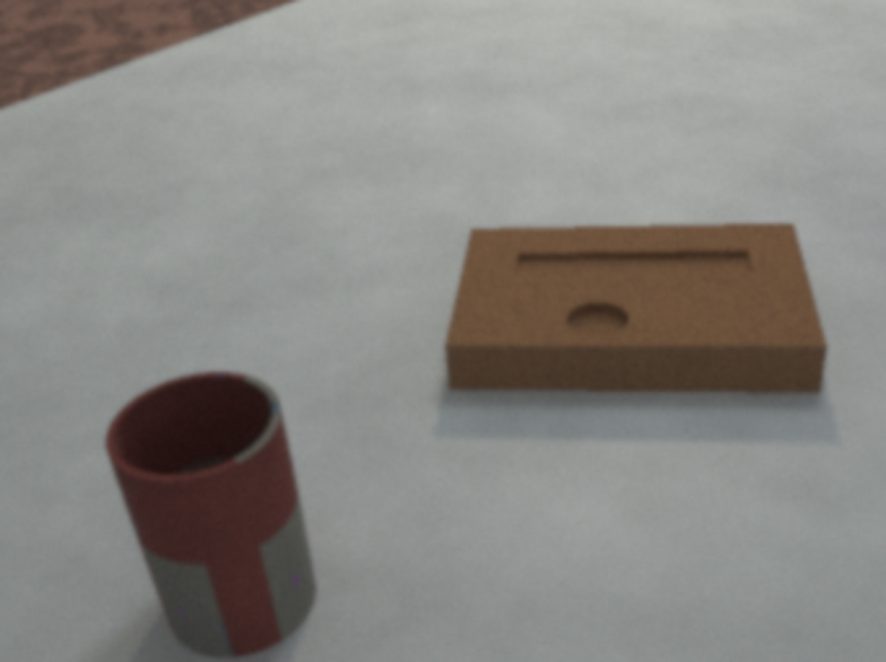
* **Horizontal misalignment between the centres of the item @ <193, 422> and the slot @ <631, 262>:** 22 centimetres
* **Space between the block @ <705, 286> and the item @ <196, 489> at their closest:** 10 centimetres
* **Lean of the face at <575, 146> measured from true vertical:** 90 deg
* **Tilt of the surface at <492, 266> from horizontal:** 0 deg
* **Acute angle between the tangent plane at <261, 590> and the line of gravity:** 1 deg
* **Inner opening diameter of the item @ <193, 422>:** 5 centimetres
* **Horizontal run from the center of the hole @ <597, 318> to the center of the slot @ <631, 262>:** 5 centimetres
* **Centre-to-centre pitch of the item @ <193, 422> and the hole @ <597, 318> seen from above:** 18 centimetres
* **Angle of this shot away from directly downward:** 57 deg
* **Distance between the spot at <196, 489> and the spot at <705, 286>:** 24 centimetres
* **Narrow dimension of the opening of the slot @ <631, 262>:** 2 centimetres
